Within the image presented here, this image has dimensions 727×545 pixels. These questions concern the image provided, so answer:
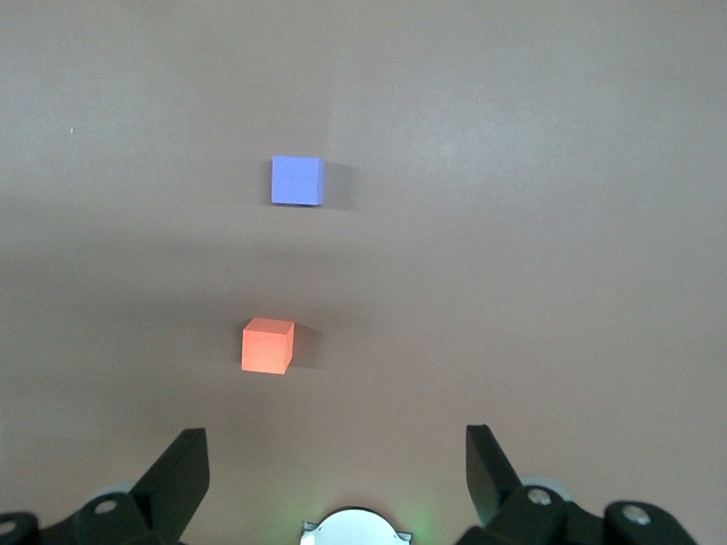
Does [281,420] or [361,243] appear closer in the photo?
[361,243]

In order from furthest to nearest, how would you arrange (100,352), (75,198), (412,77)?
(100,352) > (75,198) > (412,77)

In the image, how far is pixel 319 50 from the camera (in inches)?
23.29

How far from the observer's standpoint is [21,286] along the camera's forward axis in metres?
0.681

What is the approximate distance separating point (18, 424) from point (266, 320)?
1.555 ft

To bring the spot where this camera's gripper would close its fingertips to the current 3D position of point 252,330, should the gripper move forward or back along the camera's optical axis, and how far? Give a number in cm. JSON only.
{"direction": "forward", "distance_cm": 45.7}

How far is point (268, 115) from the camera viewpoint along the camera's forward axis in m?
0.612

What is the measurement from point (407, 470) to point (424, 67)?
0.612 metres

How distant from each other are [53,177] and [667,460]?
103.5 centimetres

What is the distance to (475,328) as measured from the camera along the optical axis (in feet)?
2.165

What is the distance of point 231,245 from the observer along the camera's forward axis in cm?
65.3

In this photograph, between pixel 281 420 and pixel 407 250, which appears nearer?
pixel 407 250

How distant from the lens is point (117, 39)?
60.1 cm

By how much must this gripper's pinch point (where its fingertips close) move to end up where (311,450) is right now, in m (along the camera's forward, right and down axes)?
(0.551, -0.078, 0.227)

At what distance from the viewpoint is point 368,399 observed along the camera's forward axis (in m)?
0.691

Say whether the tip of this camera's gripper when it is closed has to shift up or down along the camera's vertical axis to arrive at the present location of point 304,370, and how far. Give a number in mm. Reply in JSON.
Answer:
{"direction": "down", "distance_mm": 91}

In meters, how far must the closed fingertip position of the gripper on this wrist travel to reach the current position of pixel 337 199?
0.497

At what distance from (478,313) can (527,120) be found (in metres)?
0.280

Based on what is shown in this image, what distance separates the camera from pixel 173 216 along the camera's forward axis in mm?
648

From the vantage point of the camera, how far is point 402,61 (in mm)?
589

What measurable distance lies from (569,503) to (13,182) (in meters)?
0.815

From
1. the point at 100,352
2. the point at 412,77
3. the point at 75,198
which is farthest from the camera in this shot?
the point at 100,352

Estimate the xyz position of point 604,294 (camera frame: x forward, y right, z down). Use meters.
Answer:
(0.639, 0.349, 0.030)

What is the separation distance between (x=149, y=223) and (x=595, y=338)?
688 millimetres

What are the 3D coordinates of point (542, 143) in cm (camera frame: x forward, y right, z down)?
(60.2, 24.2, -18.0)

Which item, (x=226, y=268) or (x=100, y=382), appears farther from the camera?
(x=100, y=382)

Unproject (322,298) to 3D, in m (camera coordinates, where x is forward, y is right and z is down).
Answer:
(0.662, -0.067, 0.036)
